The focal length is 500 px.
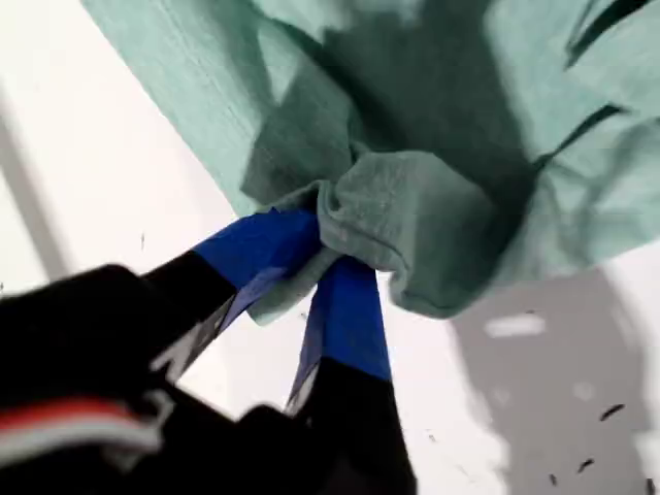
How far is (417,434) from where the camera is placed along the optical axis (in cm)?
23.1

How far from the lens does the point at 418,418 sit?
227 millimetres

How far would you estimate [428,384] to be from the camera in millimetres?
218

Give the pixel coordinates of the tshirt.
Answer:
[413,205]

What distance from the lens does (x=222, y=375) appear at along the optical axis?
298 mm

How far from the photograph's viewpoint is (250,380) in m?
0.29

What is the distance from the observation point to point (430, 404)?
222 mm

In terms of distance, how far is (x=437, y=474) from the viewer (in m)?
0.24

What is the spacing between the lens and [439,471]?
0.773 ft
